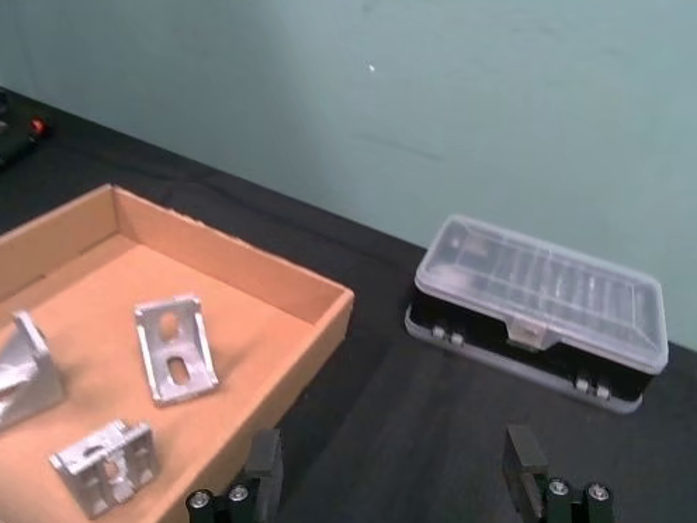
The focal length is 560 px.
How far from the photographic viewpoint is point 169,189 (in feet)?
1.545

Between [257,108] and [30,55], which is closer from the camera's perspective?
[257,108]

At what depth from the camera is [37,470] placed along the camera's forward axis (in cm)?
26.5

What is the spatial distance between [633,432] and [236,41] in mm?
646

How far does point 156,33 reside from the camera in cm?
78.2

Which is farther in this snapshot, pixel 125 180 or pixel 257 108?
pixel 257 108

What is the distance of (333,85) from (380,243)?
328 mm

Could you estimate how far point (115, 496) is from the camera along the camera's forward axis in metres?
0.253

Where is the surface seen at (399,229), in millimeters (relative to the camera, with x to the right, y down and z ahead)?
(71, -44, 769)

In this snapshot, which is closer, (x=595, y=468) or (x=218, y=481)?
(x=218, y=481)

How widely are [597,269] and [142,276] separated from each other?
314 millimetres

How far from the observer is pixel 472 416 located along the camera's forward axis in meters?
0.327

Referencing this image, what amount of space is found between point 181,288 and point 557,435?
0.841 feet

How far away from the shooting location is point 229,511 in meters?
0.133

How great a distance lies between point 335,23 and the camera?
659 millimetres

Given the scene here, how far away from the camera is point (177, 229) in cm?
38.7

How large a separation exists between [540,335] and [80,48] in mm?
840

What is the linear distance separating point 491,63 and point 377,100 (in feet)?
0.484

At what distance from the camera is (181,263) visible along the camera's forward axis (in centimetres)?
39.9

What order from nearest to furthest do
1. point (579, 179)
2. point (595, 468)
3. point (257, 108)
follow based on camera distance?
1. point (595, 468)
2. point (579, 179)
3. point (257, 108)

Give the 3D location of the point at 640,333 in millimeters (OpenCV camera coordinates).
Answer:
(176, 44, 331)

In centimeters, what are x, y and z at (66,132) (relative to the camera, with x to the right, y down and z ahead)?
(-26.7, -12.2, 52.1)

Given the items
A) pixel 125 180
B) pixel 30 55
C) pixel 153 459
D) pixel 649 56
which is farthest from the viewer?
pixel 30 55
